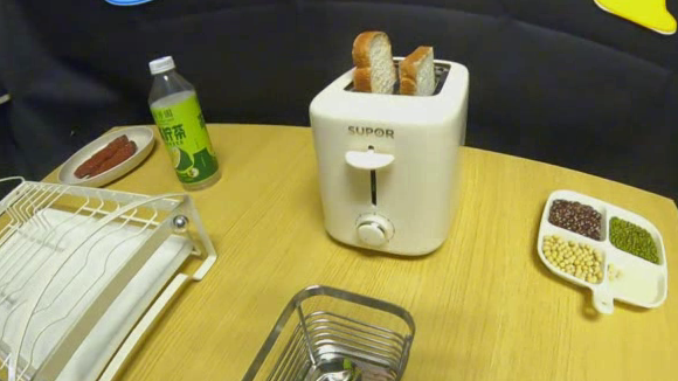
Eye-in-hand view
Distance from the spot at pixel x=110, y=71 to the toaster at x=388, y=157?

About 74.8 centimetres, straight-line.

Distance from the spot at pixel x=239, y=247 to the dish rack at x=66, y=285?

About 21.4 centimetres, straight-line.

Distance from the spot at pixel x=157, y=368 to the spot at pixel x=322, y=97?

About 29.3 centimetres, straight-line.

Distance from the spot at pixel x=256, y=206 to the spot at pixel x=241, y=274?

About 11.8 centimetres, straight-line.

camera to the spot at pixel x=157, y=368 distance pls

It's roughly 26.1 centimetres from the lens.

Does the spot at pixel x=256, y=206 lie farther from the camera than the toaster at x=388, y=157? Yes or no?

Yes

